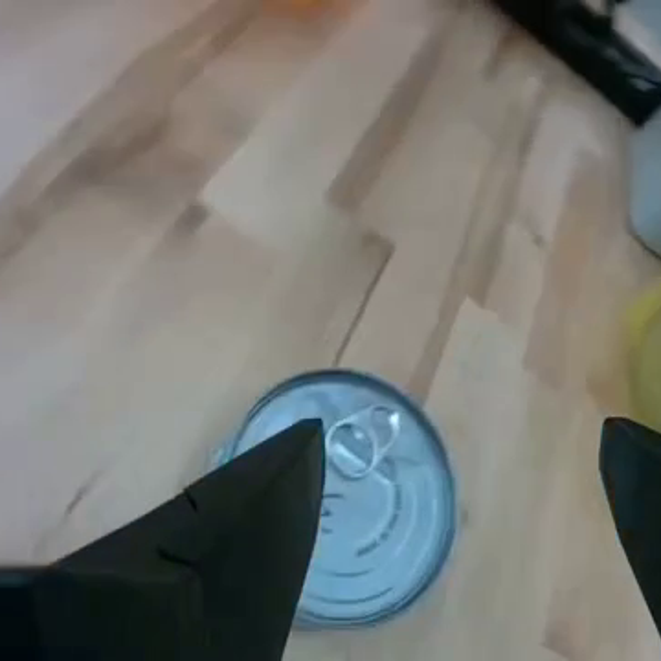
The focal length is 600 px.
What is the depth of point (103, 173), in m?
0.24
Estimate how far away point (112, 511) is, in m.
0.19
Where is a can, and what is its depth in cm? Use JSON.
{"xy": [386, 511], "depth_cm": 20.7}
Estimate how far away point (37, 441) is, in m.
0.19
